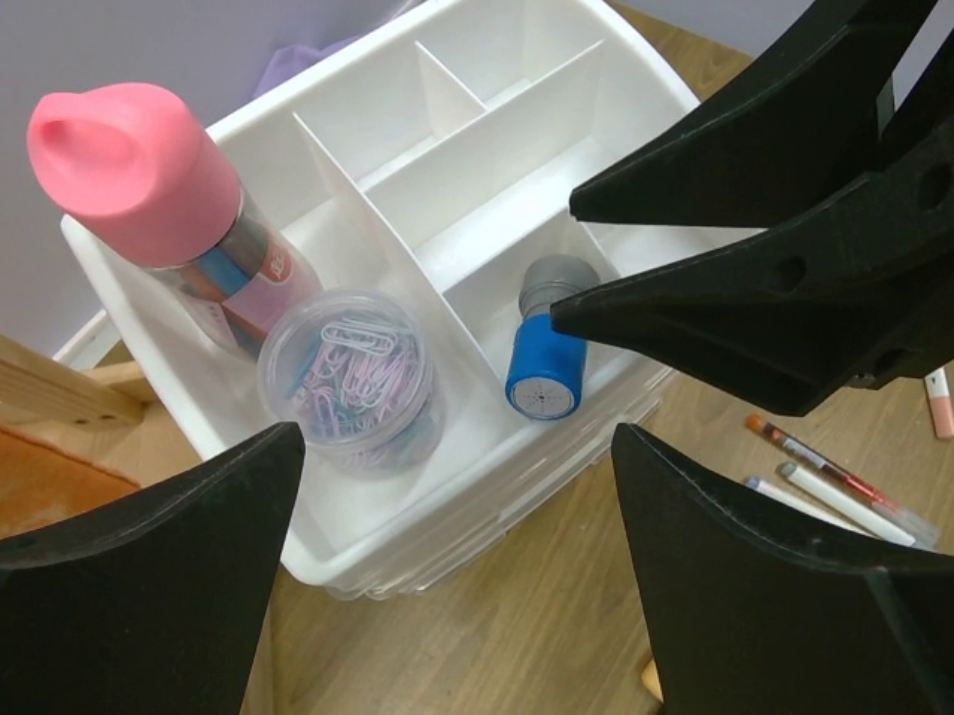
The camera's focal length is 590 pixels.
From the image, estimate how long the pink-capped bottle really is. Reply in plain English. Estimated 9.5 centimeters.
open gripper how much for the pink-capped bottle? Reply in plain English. About 4.1 centimeters, judging by the image.
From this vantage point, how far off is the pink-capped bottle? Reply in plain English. It's about 14.4 centimeters away.
